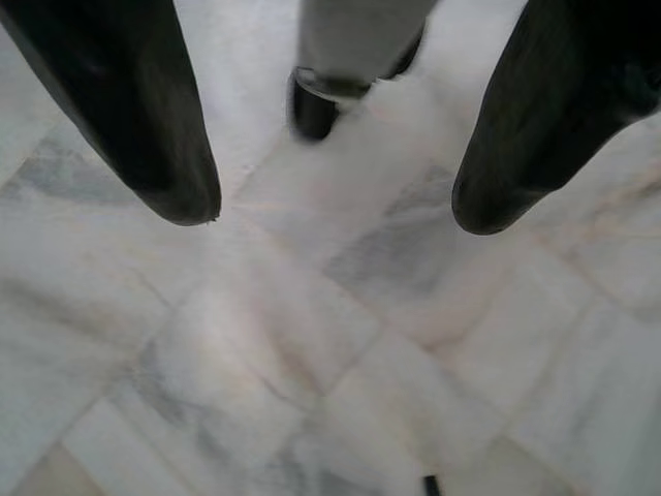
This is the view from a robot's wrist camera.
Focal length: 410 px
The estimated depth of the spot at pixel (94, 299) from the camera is 657 millimeters.
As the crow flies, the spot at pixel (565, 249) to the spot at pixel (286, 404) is 519 millimeters.
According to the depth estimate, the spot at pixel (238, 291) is 649 millimeters from the camera.
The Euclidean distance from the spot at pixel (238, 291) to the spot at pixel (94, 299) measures 235 millimeters.
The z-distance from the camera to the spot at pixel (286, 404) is 667 millimeters.
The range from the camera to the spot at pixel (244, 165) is 625 millimeters.
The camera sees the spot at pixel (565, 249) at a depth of 662 millimeters.
